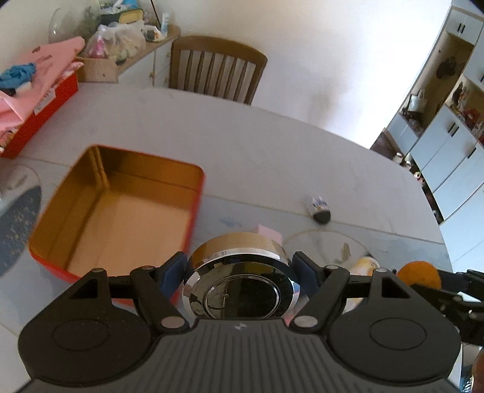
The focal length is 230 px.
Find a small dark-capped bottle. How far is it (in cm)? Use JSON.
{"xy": [318, 209], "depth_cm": 36.0}
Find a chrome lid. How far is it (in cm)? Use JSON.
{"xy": [239, 281], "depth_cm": 11.9}
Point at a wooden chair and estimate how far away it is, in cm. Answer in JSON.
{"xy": [217, 46], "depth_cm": 86.4}
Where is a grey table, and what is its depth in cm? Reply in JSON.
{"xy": [272, 151], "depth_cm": 44.4}
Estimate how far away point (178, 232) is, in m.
0.30
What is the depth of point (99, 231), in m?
0.26
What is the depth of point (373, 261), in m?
0.29
